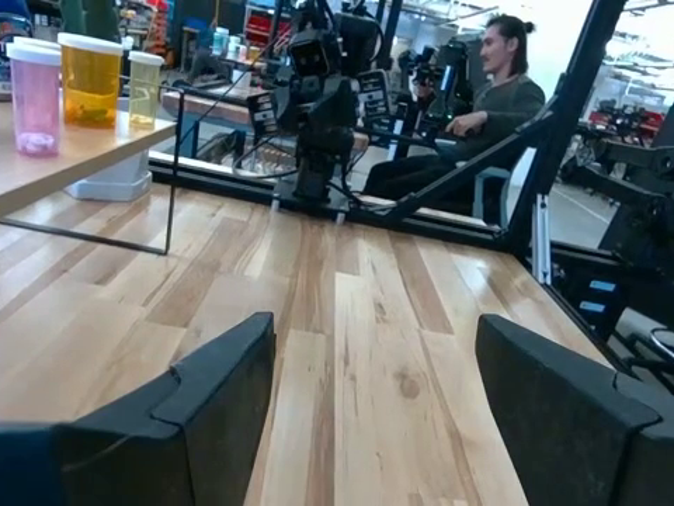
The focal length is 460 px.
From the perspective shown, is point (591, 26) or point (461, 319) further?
point (591, 26)

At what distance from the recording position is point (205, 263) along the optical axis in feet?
1.697

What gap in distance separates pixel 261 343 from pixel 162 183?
0.712 m

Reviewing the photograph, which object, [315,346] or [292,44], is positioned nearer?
[315,346]

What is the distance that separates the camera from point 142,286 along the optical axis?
0.449m

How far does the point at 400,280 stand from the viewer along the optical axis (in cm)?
58.9

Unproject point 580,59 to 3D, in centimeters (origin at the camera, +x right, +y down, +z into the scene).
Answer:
(36.1, -28.6, 66.5)

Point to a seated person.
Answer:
(496,85)

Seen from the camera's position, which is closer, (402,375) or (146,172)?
(402,375)

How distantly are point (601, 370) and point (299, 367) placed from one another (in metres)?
0.329

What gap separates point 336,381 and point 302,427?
6.2cm

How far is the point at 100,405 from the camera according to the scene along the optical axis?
304mm

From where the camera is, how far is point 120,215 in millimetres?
588

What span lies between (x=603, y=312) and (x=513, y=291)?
0.310m

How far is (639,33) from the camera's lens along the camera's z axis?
382.4 centimetres

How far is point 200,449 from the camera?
0.206 ft

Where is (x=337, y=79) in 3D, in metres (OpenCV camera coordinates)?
(0.001, -0.226, 0.595)

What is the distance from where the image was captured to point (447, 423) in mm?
359
